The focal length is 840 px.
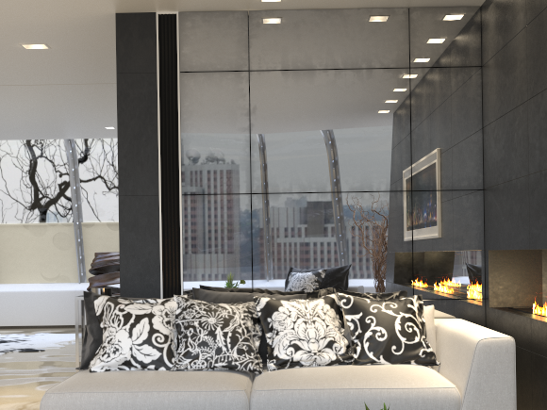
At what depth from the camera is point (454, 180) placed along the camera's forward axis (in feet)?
19.6

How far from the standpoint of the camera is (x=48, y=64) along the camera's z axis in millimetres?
7622

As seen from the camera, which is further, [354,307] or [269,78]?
[269,78]

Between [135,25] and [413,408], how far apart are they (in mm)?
3344

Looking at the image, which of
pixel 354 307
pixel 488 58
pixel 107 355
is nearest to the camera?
pixel 107 355

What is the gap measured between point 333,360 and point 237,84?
213 cm

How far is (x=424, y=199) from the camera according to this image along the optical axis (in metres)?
5.97

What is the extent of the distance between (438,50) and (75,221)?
887 cm

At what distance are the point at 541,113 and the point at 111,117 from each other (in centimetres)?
685

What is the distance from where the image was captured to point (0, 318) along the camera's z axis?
13.5m

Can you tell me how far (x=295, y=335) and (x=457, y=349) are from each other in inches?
38.6

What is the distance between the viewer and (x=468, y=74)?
6.02 meters

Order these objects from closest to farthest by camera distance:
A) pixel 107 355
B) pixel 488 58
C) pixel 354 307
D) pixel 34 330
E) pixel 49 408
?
pixel 49 408 < pixel 107 355 < pixel 354 307 < pixel 488 58 < pixel 34 330

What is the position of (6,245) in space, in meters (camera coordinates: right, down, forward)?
(-4.46, 0.68, 13.90)

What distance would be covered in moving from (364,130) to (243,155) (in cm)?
88

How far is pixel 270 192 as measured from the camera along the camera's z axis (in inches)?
236

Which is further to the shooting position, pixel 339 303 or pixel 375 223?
pixel 375 223

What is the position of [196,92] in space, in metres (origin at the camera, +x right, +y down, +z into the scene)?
(-0.55, -0.80, 6.03)

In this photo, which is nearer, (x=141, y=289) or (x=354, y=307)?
(x=354, y=307)

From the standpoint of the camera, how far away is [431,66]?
603 cm

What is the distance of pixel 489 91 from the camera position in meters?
5.80

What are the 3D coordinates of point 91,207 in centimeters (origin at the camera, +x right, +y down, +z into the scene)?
(-300, 5, 1381)

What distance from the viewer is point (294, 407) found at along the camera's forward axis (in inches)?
178
